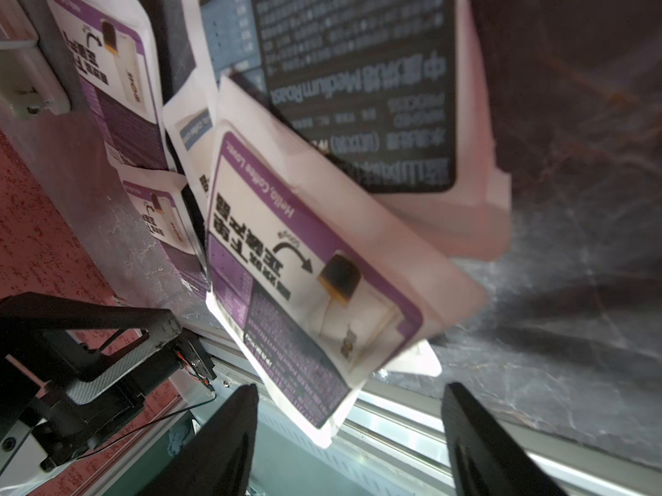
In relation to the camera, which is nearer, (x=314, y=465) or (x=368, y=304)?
(x=368, y=304)

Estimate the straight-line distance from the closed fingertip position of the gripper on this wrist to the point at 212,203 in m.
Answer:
0.083

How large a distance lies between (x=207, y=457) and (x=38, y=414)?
16.8 cm

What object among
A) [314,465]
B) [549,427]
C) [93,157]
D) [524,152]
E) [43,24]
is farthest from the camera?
[314,465]

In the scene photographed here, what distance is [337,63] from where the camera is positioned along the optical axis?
0.064 meters

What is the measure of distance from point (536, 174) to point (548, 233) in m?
0.017

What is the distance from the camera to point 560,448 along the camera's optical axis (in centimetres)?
10.8

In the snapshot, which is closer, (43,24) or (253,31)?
(253,31)

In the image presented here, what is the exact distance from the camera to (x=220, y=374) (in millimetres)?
360

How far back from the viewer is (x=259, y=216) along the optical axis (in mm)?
91

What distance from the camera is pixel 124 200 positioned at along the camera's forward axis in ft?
0.923

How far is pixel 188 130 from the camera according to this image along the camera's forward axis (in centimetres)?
13.3

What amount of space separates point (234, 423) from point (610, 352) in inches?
4.44

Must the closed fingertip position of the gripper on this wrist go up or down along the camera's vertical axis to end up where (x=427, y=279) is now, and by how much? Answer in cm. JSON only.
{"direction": "up", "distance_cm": 4.2}

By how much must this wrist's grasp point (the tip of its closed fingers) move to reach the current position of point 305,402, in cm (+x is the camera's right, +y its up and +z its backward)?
(-1.7, -1.5, -2.9)

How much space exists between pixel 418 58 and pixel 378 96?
0.43 inches

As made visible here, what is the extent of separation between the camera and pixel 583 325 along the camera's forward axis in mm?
81

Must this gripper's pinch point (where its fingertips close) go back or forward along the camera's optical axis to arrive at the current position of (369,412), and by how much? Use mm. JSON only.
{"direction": "forward", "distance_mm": 90}

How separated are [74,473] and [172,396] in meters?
0.190

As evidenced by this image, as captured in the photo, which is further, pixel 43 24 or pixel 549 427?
pixel 43 24

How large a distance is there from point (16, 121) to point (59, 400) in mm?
424

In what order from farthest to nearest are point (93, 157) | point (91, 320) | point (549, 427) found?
point (93, 157)
point (91, 320)
point (549, 427)

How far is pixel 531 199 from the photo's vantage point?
0.074 m

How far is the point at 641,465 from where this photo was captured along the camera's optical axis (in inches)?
3.61

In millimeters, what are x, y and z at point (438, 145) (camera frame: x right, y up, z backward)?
(24, 21, -61)

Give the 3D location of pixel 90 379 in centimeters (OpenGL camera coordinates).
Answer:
(-13.4, -6.9, -16.5)

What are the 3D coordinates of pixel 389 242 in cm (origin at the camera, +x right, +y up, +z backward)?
(1.5, 0.1, -7.2)
